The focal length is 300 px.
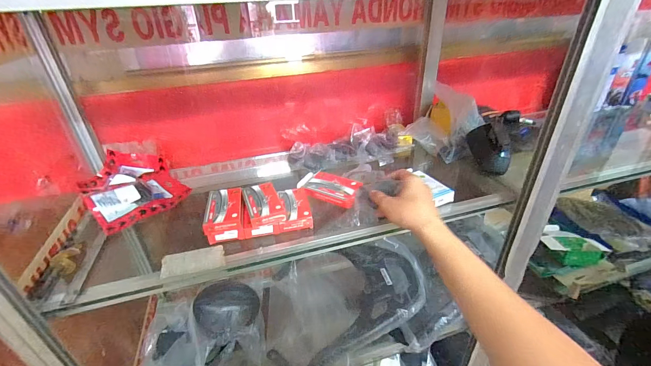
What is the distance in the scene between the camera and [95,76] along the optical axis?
1.954 feet

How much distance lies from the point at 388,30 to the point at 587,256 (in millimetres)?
810

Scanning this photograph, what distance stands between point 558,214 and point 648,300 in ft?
1.594

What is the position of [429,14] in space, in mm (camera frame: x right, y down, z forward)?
(232, -377, 681)

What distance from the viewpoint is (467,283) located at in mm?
350

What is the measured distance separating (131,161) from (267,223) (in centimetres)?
38.5

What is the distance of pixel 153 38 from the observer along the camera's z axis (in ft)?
1.939

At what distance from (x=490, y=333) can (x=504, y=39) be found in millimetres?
708

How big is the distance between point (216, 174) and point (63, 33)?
377 millimetres

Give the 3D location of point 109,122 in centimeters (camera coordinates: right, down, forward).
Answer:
(-45.9, -12.9, 64.7)

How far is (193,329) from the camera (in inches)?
28.20

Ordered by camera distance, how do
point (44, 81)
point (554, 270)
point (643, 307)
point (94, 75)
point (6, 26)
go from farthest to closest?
1. point (643, 307)
2. point (554, 270)
3. point (94, 75)
4. point (44, 81)
5. point (6, 26)

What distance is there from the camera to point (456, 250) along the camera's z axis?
14.46 inches

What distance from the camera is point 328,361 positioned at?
0.632 m

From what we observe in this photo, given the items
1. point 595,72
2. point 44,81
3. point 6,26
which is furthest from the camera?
point 44,81

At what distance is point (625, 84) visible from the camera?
2.937 ft

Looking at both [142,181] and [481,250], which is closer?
[142,181]

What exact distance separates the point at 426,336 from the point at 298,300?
31.5 cm

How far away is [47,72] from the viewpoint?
0.533 meters

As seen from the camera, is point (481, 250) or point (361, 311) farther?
point (481, 250)

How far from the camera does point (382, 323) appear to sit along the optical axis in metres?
0.660

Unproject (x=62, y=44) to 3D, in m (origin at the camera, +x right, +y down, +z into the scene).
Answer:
(-0.470, -0.247, 0.543)

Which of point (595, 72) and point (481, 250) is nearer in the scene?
point (595, 72)
